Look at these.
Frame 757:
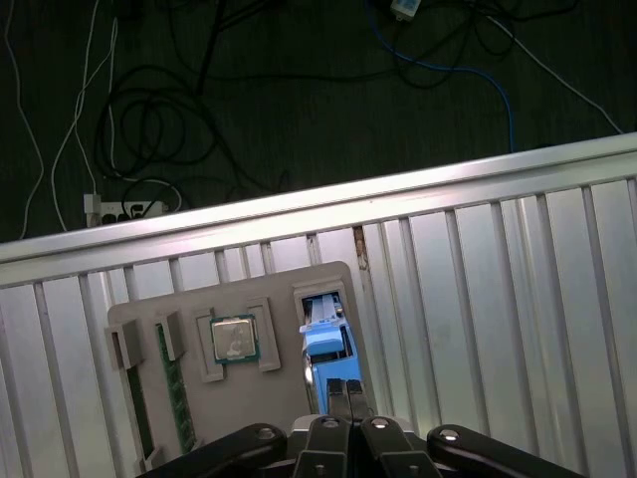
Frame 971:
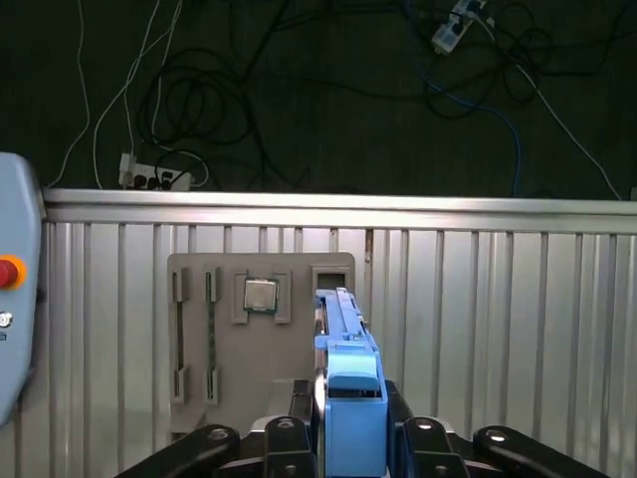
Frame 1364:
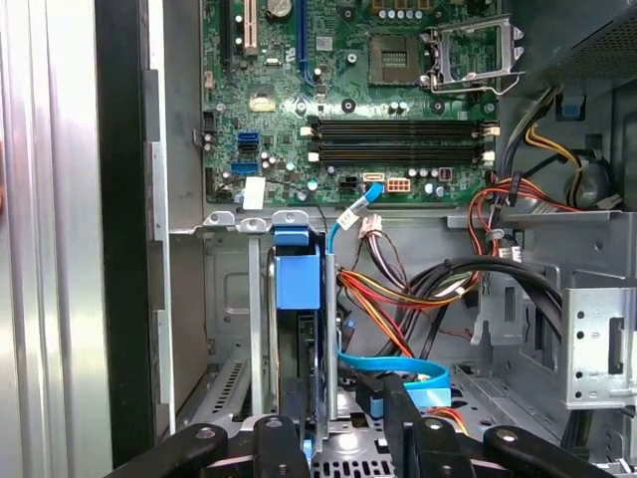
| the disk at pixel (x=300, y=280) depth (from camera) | 0.19 meters |
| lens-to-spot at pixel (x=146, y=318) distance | 0.18 meters |
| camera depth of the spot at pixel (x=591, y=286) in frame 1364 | 0.22 meters |
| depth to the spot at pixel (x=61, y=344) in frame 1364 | 0.35 meters |
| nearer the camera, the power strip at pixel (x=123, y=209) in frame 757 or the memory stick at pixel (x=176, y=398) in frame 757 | the memory stick |
